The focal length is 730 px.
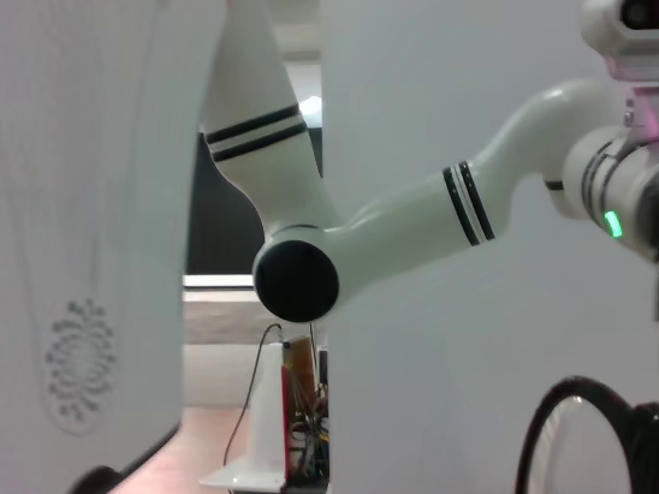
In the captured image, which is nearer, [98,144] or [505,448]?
[98,144]

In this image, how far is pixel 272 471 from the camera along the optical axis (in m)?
1.868

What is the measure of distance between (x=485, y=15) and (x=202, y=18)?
48.2cm

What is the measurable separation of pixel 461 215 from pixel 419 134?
0.302 meters

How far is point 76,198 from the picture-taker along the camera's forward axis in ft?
0.833

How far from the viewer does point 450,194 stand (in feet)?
1.701

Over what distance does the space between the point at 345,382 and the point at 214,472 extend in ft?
4.091

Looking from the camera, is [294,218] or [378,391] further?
[378,391]

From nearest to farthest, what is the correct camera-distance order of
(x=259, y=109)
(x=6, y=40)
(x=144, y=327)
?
(x=6, y=40) < (x=144, y=327) < (x=259, y=109)

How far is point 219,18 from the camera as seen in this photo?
1.286 feet

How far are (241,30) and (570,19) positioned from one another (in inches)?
16.73

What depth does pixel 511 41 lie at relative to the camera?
763 mm

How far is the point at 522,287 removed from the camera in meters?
0.804

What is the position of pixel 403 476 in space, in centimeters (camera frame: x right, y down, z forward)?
(8.8, 27.2, 86.6)

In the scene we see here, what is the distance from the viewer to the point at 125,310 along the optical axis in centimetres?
28.8

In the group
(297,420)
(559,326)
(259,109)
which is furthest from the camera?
(297,420)

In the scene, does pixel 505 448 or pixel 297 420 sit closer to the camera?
pixel 505 448

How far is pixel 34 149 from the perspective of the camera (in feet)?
0.760

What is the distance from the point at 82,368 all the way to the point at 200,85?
0.540 feet

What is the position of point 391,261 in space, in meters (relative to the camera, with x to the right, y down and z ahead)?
(0.045, 0.011, 0.530)

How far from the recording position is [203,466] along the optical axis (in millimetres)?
2586

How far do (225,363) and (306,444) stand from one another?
5.135 ft

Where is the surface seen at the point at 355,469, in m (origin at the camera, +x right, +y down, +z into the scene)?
(0.031, 0.268, 0.881)
